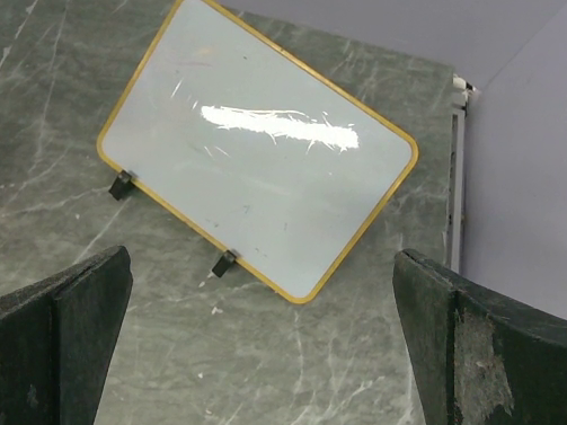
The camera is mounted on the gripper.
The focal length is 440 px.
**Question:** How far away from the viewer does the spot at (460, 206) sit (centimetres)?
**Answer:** 59.5 cm.

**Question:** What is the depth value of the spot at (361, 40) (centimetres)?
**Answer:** Maybe 64.7 cm.

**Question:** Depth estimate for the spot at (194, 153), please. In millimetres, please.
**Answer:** 476 mm or so.

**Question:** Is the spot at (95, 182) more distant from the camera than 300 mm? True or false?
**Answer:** True.

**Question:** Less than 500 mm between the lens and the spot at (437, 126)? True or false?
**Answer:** False.

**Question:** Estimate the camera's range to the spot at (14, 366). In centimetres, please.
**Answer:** Looks like 8.1 cm.

